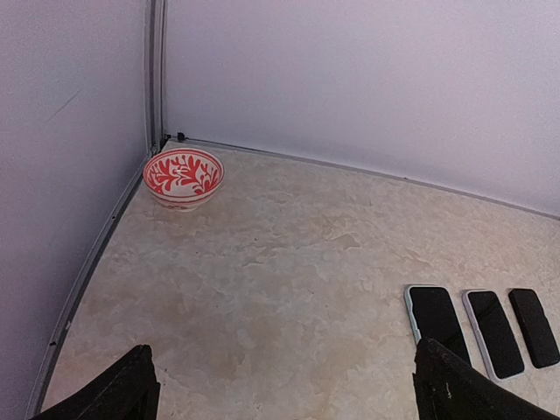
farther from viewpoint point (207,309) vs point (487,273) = Point (487,273).
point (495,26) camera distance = 402 mm.
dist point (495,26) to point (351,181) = 424 mm.
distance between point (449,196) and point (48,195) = 704 mm.
